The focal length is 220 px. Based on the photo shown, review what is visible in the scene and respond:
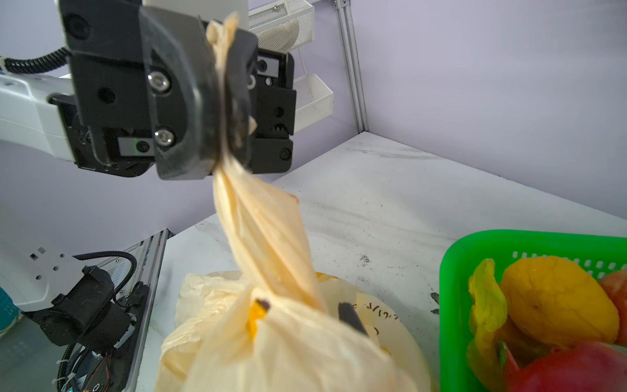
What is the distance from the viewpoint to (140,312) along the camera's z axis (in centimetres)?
43.1

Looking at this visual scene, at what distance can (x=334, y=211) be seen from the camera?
1.636 feet

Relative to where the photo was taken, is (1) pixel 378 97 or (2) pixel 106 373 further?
(1) pixel 378 97

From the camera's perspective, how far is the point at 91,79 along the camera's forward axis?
0.094 meters

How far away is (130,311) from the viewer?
1.430ft

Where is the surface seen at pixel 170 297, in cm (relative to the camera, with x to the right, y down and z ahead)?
(-28.5, 20.7, 44.9)

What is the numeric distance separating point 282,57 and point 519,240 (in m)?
0.280

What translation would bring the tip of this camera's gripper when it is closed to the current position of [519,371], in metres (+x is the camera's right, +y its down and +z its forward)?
(0.145, 0.067, 0.056)

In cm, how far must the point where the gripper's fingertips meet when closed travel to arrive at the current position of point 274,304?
3.6

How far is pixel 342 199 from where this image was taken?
1.719ft

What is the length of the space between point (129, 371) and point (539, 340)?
20.94 inches

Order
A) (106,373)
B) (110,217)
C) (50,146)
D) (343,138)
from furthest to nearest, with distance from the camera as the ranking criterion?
(343,138)
(110,217)
(106,373)
(50,146)

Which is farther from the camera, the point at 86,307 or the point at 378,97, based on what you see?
the point at 378,97

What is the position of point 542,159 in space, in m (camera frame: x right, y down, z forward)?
(0.393, -0.047, 0.371)

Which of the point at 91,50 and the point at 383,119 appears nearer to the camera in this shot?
the point at 91,50

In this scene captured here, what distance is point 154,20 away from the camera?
7.3 cm

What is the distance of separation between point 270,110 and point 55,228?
0.772m

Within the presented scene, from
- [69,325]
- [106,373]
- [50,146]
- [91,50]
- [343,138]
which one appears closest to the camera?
[91,50]

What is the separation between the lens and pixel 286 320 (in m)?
0.064

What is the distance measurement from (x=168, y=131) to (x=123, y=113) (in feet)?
0.105

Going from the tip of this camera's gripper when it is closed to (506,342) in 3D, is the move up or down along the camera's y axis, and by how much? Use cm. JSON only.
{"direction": "down", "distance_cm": 7.3}

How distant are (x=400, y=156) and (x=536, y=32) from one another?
0.312m

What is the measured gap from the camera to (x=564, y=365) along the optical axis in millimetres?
138

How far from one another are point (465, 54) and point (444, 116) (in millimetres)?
121

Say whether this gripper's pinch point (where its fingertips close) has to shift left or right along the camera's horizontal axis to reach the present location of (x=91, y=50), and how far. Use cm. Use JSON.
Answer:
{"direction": "left", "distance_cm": 8.6}

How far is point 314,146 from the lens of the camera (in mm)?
764

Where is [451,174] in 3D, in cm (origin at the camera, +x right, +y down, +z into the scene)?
(30.4, -3.0, 47.1)
